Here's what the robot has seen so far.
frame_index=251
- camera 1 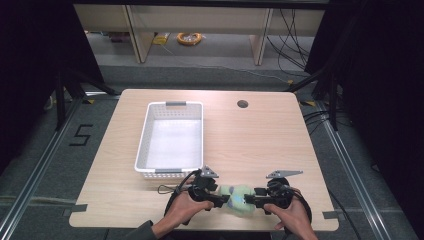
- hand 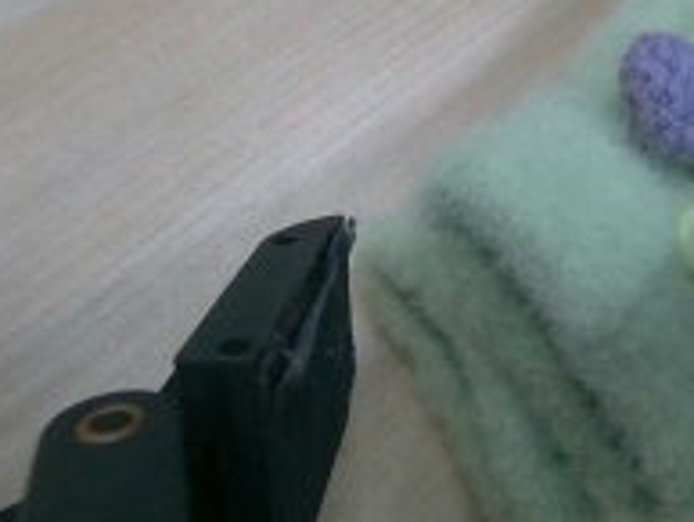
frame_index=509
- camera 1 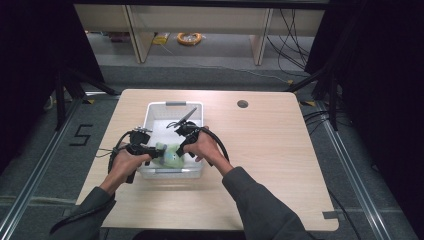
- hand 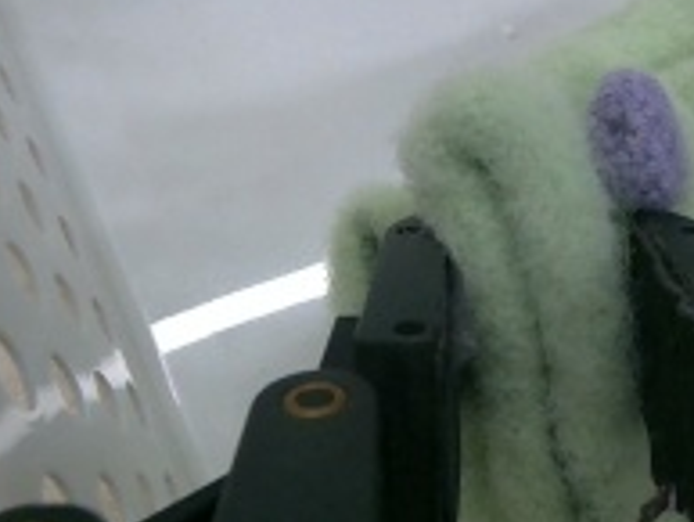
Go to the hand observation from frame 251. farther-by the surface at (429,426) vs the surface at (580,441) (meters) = 0.027
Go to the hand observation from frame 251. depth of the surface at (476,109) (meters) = 0.140
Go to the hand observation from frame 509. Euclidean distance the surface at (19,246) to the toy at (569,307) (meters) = 0.074
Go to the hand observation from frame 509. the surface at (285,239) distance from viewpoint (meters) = 0.158
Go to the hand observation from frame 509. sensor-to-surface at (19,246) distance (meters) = 0.113
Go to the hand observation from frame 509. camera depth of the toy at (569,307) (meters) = 0.085
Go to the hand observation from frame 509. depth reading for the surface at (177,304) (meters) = 0.154
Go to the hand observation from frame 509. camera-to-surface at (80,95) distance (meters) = 0.164
